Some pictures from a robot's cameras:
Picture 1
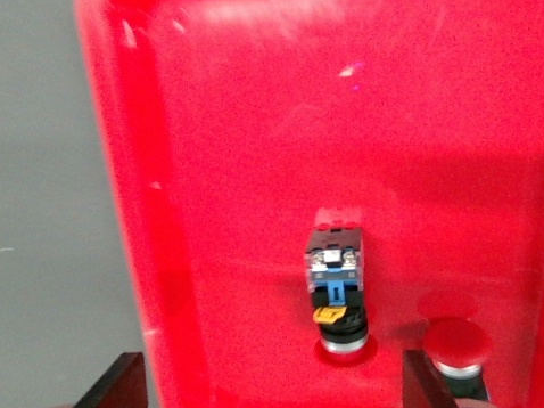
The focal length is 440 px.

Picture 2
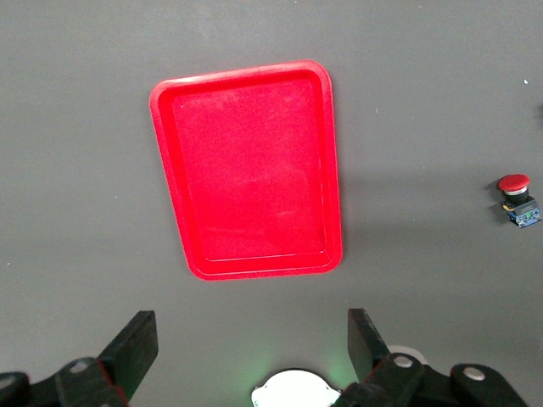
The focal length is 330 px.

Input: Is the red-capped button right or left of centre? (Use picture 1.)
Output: right
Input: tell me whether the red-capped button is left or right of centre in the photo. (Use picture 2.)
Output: right
